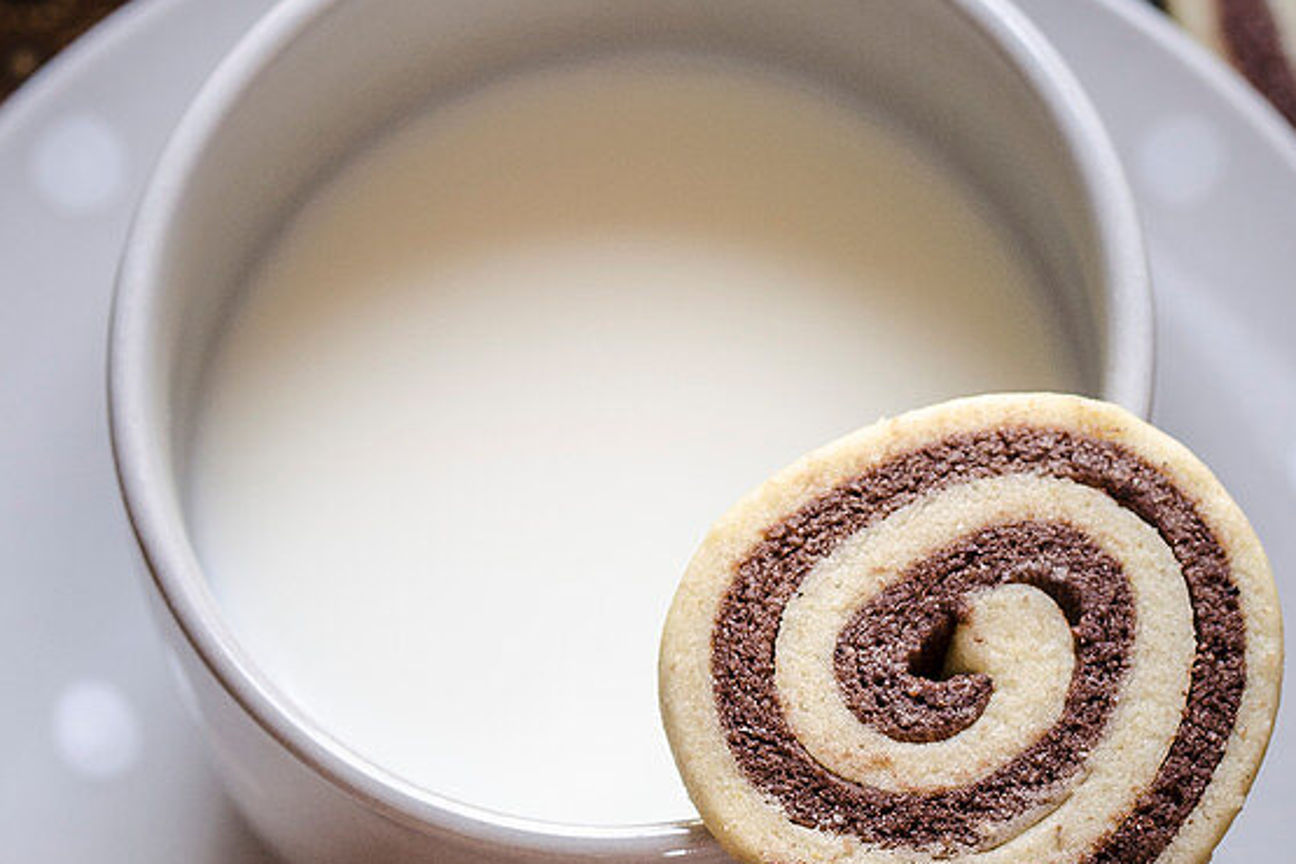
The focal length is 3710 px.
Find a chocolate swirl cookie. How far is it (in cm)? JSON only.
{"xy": [972, 690], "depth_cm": 28.4}
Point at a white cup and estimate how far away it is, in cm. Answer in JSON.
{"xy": [531, 8], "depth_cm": 34.8}
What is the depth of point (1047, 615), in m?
0.28
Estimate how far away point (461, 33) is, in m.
0.35
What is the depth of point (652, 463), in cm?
34.0
